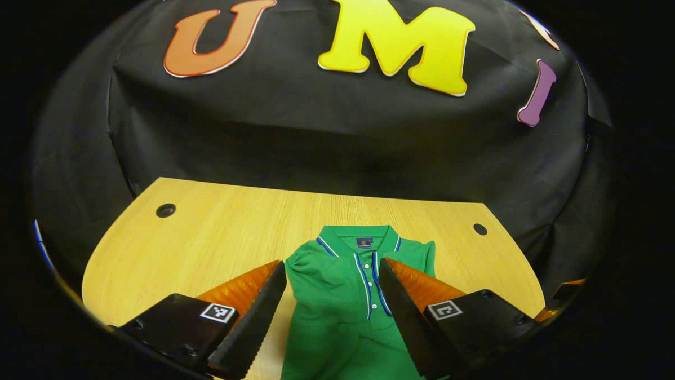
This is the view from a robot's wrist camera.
the spot at pixel (344, 285) distance from viewpoint - 23.1 cm
front-most of the shirt seen at (341, 307), the spot at pixel (226, 111) - the shirt seen at (341, 307)
Euclidean the shirt seen at (341, 307)–the wooden table seen at (206, 239) - 29.4 cm
the wooden table seen at (206, 239) depth - 28.4 cm
the spot at pixel (344, 285) to the spot at pixel (312, 144) dist - 31.8 cm
farther from lens, the spot at pixel (401, 102) or the spot at pixel (248, 266) - the spot at pixel (401, 102)
